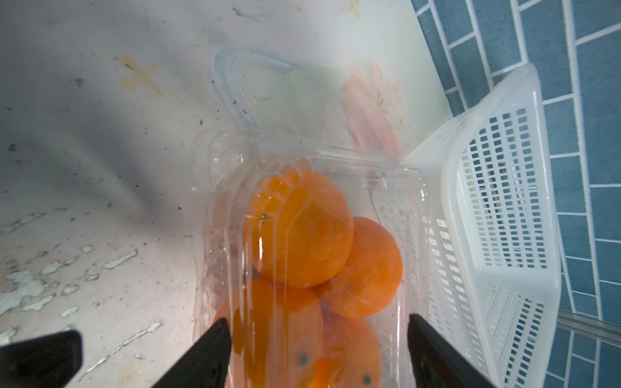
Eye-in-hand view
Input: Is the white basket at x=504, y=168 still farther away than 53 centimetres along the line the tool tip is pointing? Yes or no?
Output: No
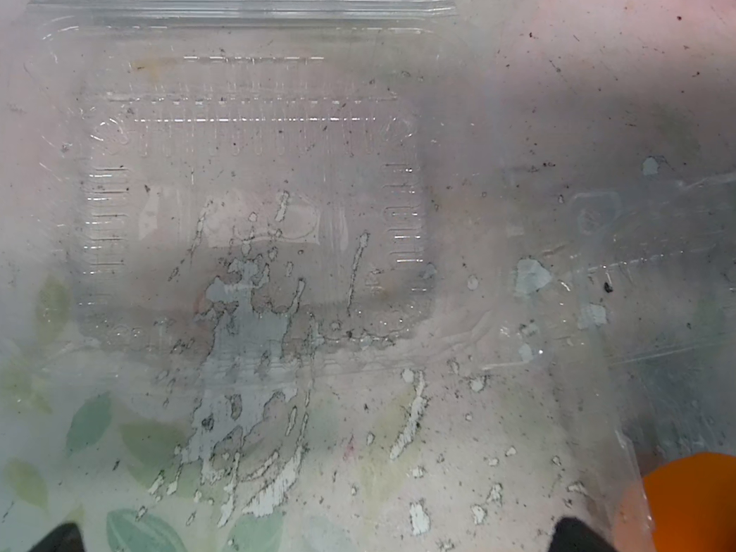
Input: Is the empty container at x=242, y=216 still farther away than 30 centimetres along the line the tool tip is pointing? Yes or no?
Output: No
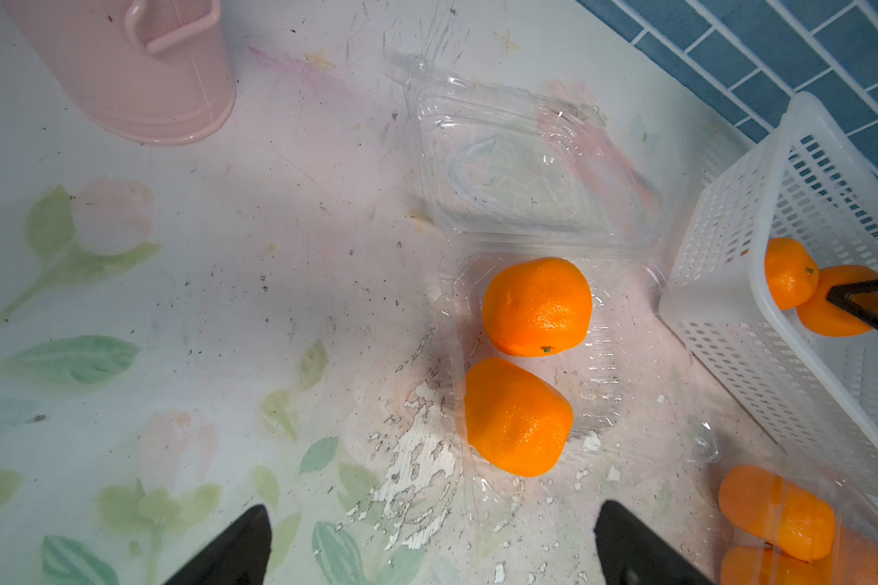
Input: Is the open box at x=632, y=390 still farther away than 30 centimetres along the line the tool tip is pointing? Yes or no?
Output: No
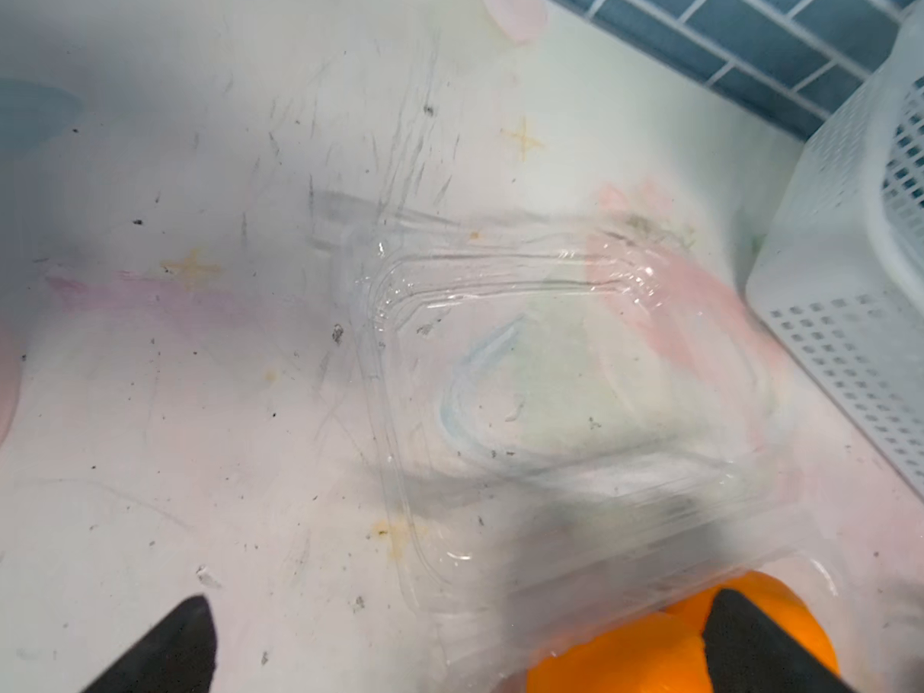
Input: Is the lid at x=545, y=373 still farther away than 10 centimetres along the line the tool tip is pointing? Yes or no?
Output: Yes
